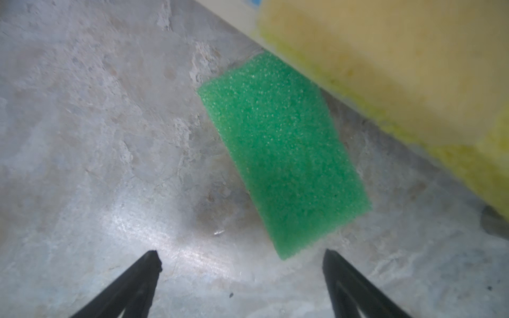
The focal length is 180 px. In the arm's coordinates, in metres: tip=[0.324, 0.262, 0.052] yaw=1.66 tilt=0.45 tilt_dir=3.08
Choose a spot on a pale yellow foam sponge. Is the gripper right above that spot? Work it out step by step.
Pale yellow foam sponge: pixel (428, 63)
Spot straight below the gripper: (235, 230)
Gap right in the image ~ 0.046 m
Gap up in the image ~ 0.074 m
Image right, in the arm's axes = (cos(yaw), sin(yaw)) = (cos(1.66), sin(1.66)) = (-0.089, 0.996)
Image up, in the arm's axes = (-sin(yaw), cos(yaw)) = (-0.996, -0.089)
Move = gap right * image right + gap up * image up = 0.046 * (-0.089, 0.996) + 0.074 * (-0.996, -0.089) = (-0.078, 0.039) m
Target = tip + move = (0.324, 0.262) + (-0.078, 0.039) = (0.246, 0.301) m
Length of the move = sqrt((-0.078)**2 + 0.039**2) = 0.087 m
Lined up (within 0.02 m)? 0.087 >= 0.02, so no
